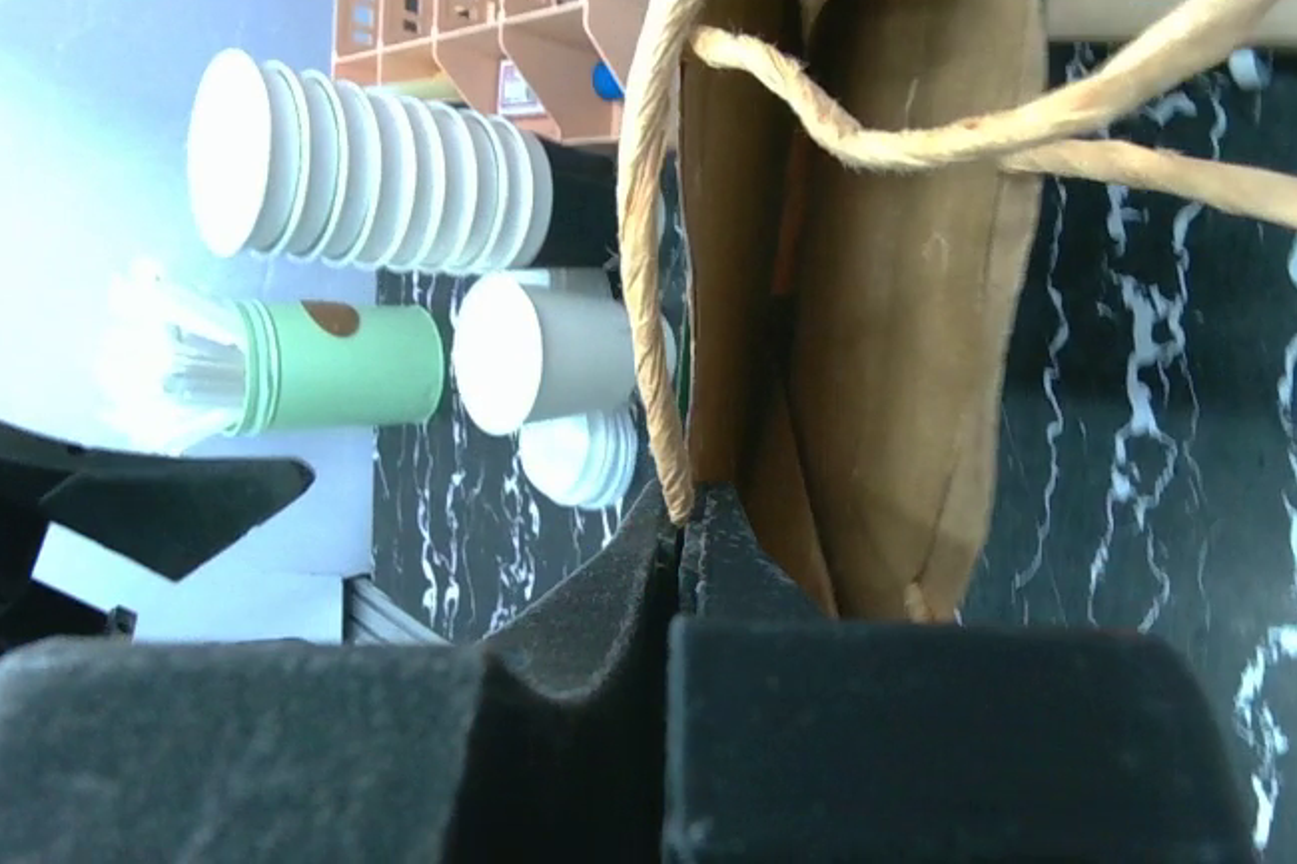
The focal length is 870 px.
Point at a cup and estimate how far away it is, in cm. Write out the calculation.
Position in the image: (545, 354)
Endpoints: (543, 288), (543, 420)
Size in pixels = 420 − 288 = 132 px
Physical size ≈ 7.1 cm
Depth = focal length × physical size / size in pixels = 870 × 7.1 / 132 = 46.8 cm
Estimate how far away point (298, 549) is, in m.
0.84
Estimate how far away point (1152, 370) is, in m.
0.35
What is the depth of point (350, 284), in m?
0.84
